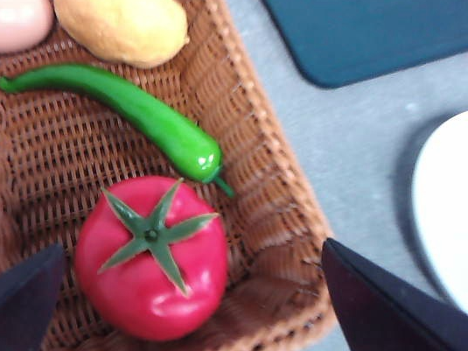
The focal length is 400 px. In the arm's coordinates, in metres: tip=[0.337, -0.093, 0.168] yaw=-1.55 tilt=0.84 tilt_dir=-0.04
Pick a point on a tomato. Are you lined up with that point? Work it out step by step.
Tomato: at (130, 278)
Spot straight below the gripper: (189, 287)
Offset right in the picture ≈ -0.027 m
Offset up in the picture ≈ 0.004 m
Picture right, in the arm's axes = (cos(yaw), sin(yaw)) = (cos(-1.55), sin(-1.55)) = (0.021, -1.000)
Picture up, in the arm's axes = (-sin(yaw), cos(yaw)) = (1.000, 0.021)
Move = offset right · picture right + offset up · picture up = -0.027 · (0.021, -1.000) + 0.004 · (1.000, 0.021) = (0.003, 0.027) m
New position = tip + move = (0.337, -0.093) + (0.003, 0.027) = (0.340, -0.066) m
Distance to move = √(0.003² + 0.027²) = 0.027 m
Lined up (within 0.02 m)? 0.027 ≥ 0.02, so no
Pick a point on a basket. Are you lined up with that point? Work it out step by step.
Basket: at (10, 171)
Spot straight below the gripper: (189, 287)
Offset right in the picture ≈ -0.114 m
Offset up in the picture ≈ 0.081 m
Picture right, in the arm's axes = (cos(yaw), sin(yaw)) = (cos(-1.55), sin(-1.55)) = (0.021, -1.000)
Picture up, in the arm's axes = (-sin(yaw), cos(yaw)) = (1.000, 0.021)
Move = offset right · picture right + offset up · picture up = -0.114 · (0.021, -1.000) + 0.081 · (1.000, 0.021) = (0.079, 0.116) m
New position = tip + move = (0.337, -0.093) + (0.079, 0.116) = (0.416, 0.023) m
Distance to move = √(0.079² + 0.116²) = 0.140 m
Lined up (within 0.02 m)? 0.140 ≥ 0.02, so no
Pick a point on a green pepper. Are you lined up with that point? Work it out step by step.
Green pepper: at (194, 153)
Spot straight below the gripper: (189, 287)
Offset right in the picture ≈ 0.005 m
Offset up in the picture ≈ 0.085 m
Picture right, in the arm's axes = (cos(yaw), sin(yaw)) = (cos(-1.55), sin(-1.55)) = (0.021, -1.000)
Picture up, in the arm's axes = (-sin(yaw), cos(yaw)) = (1.000, 0.021)
Move = offset right · picture right + offset up · picture up = 0.005 · (0.021, -1.000) + 0.085 · (1.000, 0.021) = (0.085, -0.003) m
New position = tip + move = (0.337, -0.093) + (0.085, -0.003) = (0.422, -0.096) m
Distance to move = √(0.085² + (-0.003)²) = 0.085 m
Lined up (within 0.02 m)? 0.085 ≥ 0.02, so no
